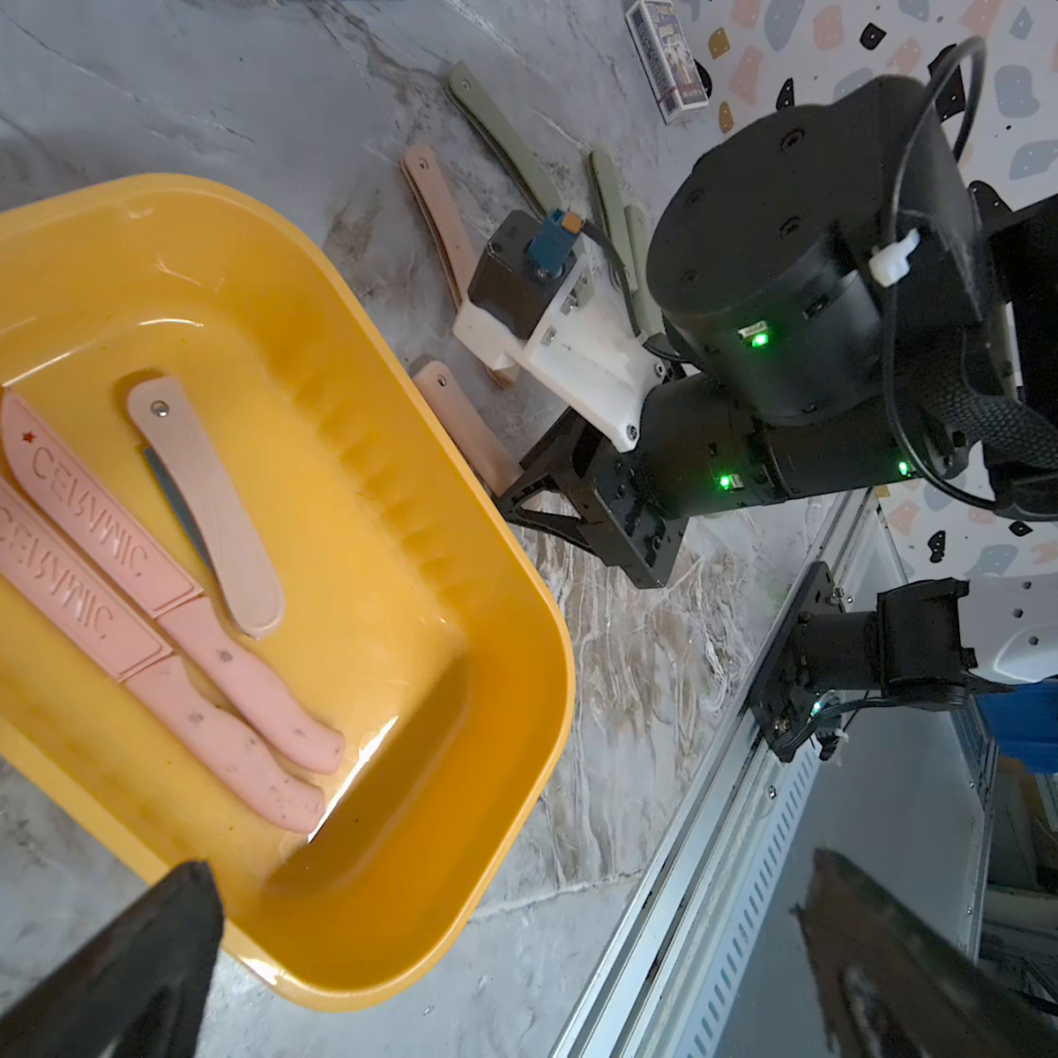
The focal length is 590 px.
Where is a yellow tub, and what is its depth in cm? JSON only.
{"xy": [426, 879], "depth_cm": 22.7}
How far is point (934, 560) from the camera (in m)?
0.740
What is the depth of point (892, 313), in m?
0.152
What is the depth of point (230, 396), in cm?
24.5
